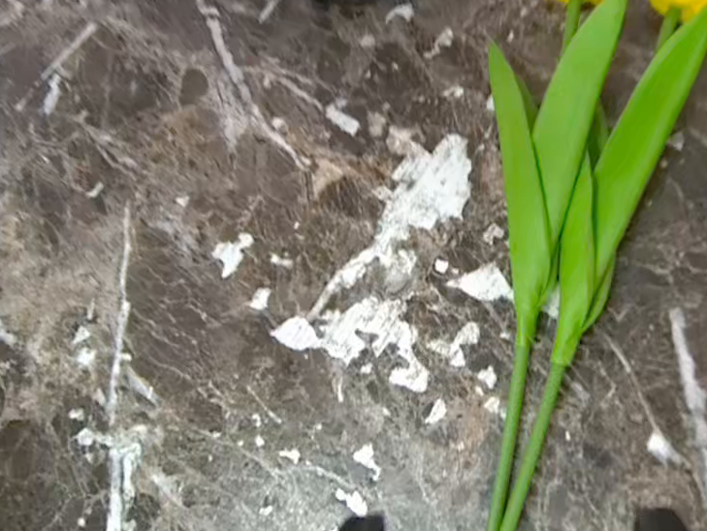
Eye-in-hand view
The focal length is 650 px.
**Question:** Is pixel [551, 69] more remote from the camera than pixel [111, 250]? True or false?
**Answer:** False.

**Question:** Is pixel [349, 403] more remote from the camera than pixel [579, 271]? True or false?
**Answer:** True.

**Question:** Is pixel [89, 462] more remote from the camera than pixel [577, 75]? True or false?
**Answer:** True.

**Question:** From the camera, how far is pixel [402, 241]? A rough figure will do. Write numbers in words.
**Answer:** Ten inches.

